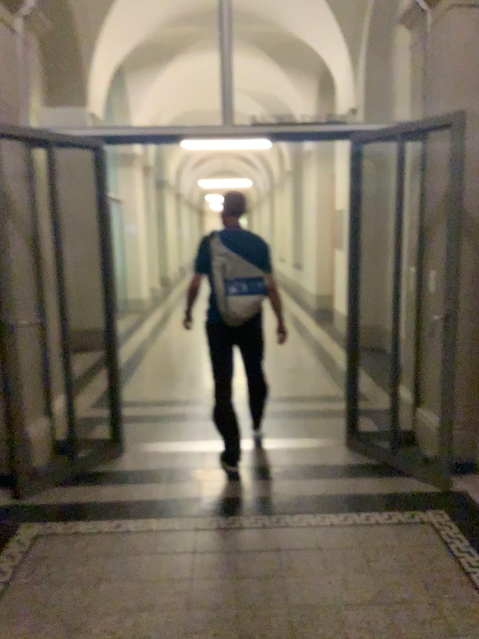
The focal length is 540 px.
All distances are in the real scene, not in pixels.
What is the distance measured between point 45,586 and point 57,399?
1.66 metres

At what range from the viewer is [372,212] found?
11.9 feet

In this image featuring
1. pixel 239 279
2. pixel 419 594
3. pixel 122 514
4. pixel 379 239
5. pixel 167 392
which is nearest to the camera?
pixel 419 594

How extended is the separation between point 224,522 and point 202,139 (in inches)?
93.8

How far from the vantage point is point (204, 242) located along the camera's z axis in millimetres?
3545

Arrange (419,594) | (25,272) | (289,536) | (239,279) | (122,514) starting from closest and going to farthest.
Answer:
1. (419,594)
2. (289,536)
3. (122,514)
4. (25,272)
5. (239,279)

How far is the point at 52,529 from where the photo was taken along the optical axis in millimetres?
2811

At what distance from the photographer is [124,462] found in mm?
3607

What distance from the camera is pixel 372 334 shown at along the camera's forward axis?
3.75 metres

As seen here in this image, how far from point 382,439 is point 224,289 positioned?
148cm

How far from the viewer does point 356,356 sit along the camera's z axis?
381 centimetres

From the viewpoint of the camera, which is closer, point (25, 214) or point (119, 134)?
point (25, 214)

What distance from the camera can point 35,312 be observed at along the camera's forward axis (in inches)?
139

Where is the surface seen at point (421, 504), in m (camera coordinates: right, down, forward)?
(1.01, 1.05, 2.98)

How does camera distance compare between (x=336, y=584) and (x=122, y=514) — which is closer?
(x=336, y=584)

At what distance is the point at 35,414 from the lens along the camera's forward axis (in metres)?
3.45

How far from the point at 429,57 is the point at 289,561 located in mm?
3195

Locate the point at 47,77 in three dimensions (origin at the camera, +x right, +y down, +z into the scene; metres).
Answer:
(-1.36, -1.67, 3.86)

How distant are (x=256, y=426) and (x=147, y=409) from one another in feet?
4.40

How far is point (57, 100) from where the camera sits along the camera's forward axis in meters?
4.07

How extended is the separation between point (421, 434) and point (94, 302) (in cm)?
260

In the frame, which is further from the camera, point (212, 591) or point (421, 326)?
point (421, 326)

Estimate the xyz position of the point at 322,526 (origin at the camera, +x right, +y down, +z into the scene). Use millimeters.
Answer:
(428, 1099, 2781)
